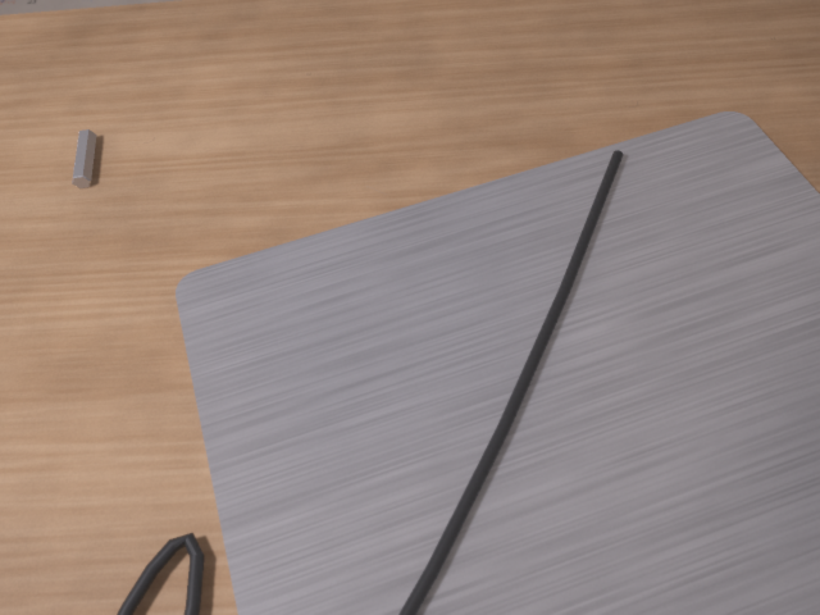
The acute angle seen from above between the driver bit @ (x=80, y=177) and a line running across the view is 81 degrees.
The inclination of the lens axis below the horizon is 54 degrees.
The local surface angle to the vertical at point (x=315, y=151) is 90 degrees.
